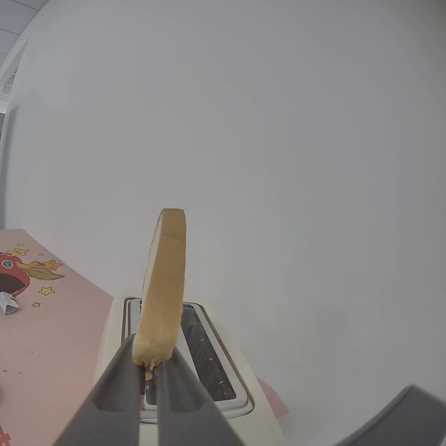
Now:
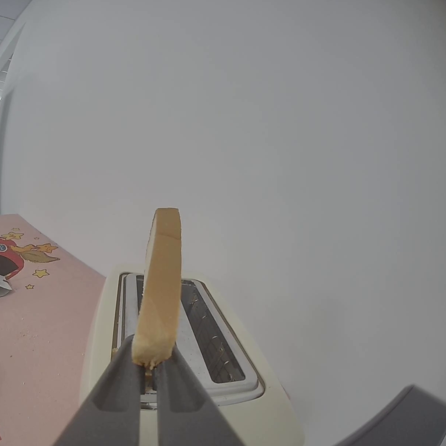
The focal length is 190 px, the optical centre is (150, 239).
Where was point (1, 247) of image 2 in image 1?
[7, 264]
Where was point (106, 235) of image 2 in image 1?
[110, 254]
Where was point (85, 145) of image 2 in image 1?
[89, 166]
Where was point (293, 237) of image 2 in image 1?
[288, 259]
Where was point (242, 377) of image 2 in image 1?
[233, 396]
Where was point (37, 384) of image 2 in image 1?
[46, 400]
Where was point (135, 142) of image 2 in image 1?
[137, 166]
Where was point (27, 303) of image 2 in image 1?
[34, 320]
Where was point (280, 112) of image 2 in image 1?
[276, 138]
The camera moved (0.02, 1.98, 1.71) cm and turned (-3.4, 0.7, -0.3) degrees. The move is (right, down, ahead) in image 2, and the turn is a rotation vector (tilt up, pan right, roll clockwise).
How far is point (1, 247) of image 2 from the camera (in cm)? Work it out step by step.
Same point in image 1: (7, 264)
Lens distortion: too large to triangulate
Depth by eye ~ 51.4 cm
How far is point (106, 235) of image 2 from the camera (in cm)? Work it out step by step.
Same point in image 1: (110, 254)
Lens distortion: small
Corrected for the turn = (110, 254) rotated by (3.4, -0.7, 0.3) degrees = (108, 243)
Disparity in y = 243 - 235 = 8 px, too small to triangulate
Depth by eye ~ 46.5 cm
